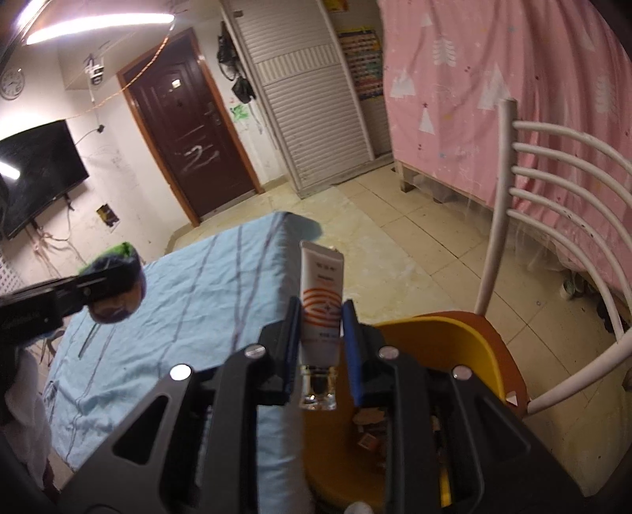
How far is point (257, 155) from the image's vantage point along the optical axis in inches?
92.93

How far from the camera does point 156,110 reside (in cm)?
175.0

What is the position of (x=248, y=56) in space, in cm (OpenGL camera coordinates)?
(-53.4, 143.1, -132.6)

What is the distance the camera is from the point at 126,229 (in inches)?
62.77

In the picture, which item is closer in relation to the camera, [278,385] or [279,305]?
[278,385]

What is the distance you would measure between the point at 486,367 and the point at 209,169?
2677mm

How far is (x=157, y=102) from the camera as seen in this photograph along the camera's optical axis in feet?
5.60

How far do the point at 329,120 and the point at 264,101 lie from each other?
1.817ft

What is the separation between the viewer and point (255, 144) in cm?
228.6

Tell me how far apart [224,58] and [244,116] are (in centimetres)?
79.4

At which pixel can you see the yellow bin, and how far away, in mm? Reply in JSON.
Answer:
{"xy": [442, 336], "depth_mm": 260}

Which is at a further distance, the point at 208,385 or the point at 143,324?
the point at 143,324

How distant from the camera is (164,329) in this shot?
22.0 centimetres

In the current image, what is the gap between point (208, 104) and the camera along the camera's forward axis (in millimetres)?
1924

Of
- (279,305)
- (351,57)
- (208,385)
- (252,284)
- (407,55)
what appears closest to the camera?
(208,385)

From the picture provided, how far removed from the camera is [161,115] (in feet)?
5.90

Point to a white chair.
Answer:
(553, 198)

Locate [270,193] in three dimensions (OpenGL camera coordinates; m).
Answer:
(-0.525, 0.582, -2.469)

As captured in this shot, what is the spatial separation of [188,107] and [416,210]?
2.31 m
